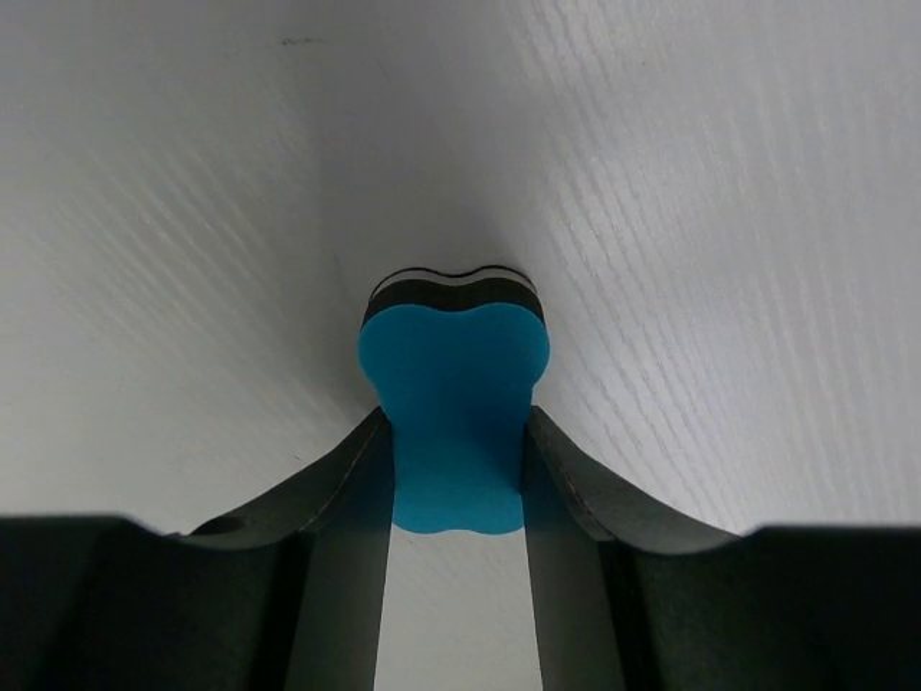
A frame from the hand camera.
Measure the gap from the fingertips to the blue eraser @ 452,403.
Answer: 26 millimeters.
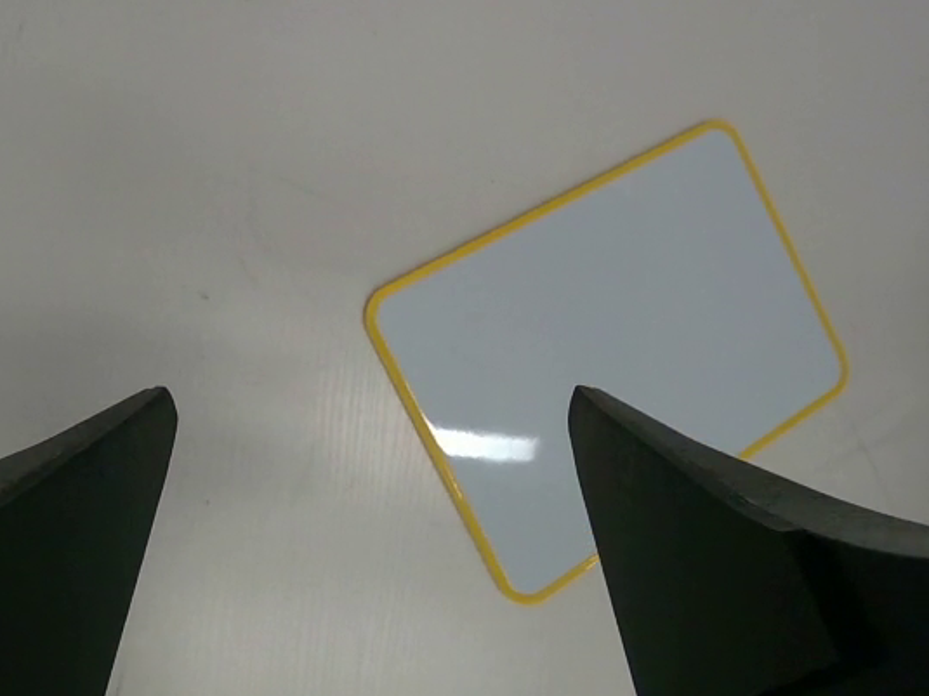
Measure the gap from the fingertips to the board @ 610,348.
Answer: 323 millimeters.
